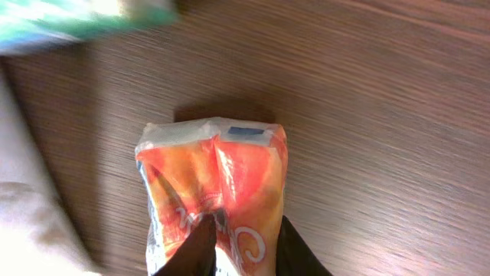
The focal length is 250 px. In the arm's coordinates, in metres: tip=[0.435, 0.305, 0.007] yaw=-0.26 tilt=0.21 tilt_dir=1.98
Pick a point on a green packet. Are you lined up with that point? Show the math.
Green packet: at (41, 24)
Going straight down, the gripper lands at: (242, 228)
Offset right in the picture ≈ -0.056 m
Offset up in the picture ≈ 0.071 m
Picture right, in the arm's axes = (cos(yaw), sin(yaw)) = (cos(-0.26), sin(-0.26)) = (0.966, -0.257)
Picture up, in the arm's axes = (-sin(yaw), cos(yaw)) = (0.257, 0.966)
Move = offset right · picture right + offset up · picture up = -0.056 · (0.966, -0.257) + 0.071 · (0.257, 0.966) = (-0.036, 0.083) m
Goal = tip + move = (0.435, 0.305) + (-0.036, 0.083) = (0.399, 0.388) m
Distance to move = √((-0.036)² + 0.083²) = 0.090 m
Lined up (within 0.02 m)? 0.090 ≥ 0.02, so no
